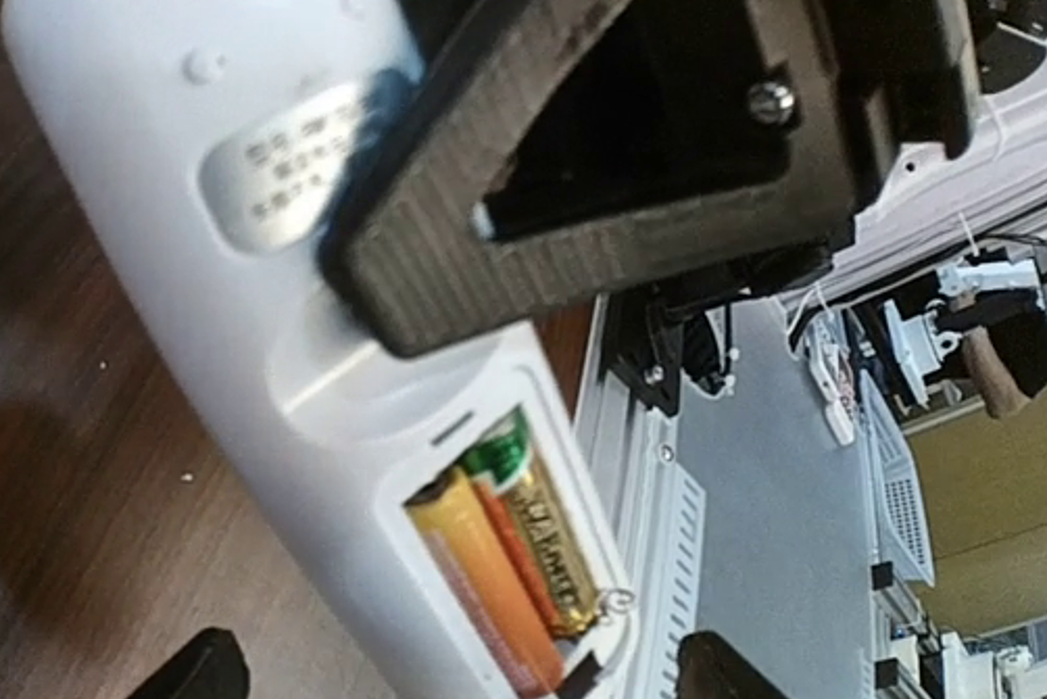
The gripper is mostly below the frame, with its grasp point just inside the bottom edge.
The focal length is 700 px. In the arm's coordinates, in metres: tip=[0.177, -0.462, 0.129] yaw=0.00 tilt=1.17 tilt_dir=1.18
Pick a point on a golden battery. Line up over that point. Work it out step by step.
Golden battery: pixel (514, 485)
Where the gripper would land: (459, 671)
Offset right in the image ≈ -0.009 m, after correcting for the viewing angle (in raw pixels, the point is right of the landing spot)
Offset up in the image ≈ 0.022 m
Image right, in the arm's axes = (cos(yaw), sin(yaw)) = (cos(0.00), sin(0.00)) = (1.000, 0.000)
Image up, in the arm's axes = (-sin(yaw), cos(yaw)) = (0.000, 1.000)
Move = offset right × image right + offset up × image up = -0.009 × (1.000, 0.000) + 0.022 × (0.000, 1.000) = (-0.009, 0.022) m
Goal = tip + move = (0.177, -0.462) + (-0.009, 0.022) = (0.168, -0.440) m
Distance to move = √((-0.009)² + 0.022²) = 0.024 m
Lined up already (within 0.02 m)? 0.024 ≥ 0.02, so no
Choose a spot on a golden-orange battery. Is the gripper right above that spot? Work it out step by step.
Golden-orange battery: pixel (445, 510)
Where the gripper would land: (459, 671)
Offset right in the image ≈ -0.018 m
Offset up in the image ≈ 0.017 m
Image right, in the arm's axes = (cos(yaw), sin(yaw)) = (cos(0.00), sin(0.00)) = (1.000, 0.000)
Image up, in the arm's axes = (-sin(yaw), cos(yaw)) = (0.000, 1.000)
Move = offset right × image right + offset up × image up = -0.018 × (1.000, 0.000) + 0.017 × (0.000, 1.000) = (-0.018, 0.017) m
Goal = tip + move = (0.177, -0.462) + (-0.018, 0.017) = (0.159, -0.445) m
Distance to move = √((-0.018)² + 0.017²) = 0.025 m
Lined up (within 0.02 m)? 0.025 ≥ 0.02, so no
